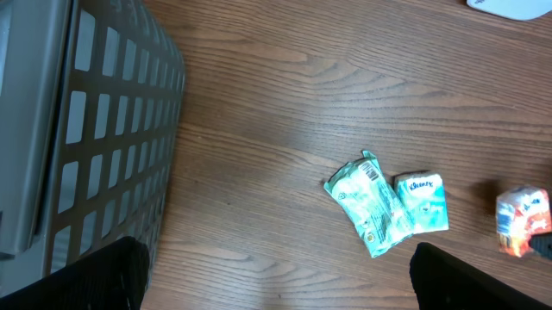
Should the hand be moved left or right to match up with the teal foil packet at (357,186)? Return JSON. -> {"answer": "right"}
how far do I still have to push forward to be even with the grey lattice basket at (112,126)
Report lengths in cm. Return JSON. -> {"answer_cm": 9.1}
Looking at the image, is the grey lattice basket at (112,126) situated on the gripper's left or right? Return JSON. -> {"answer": "left"}
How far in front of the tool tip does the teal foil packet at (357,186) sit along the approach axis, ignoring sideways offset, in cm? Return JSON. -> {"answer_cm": 23.3}
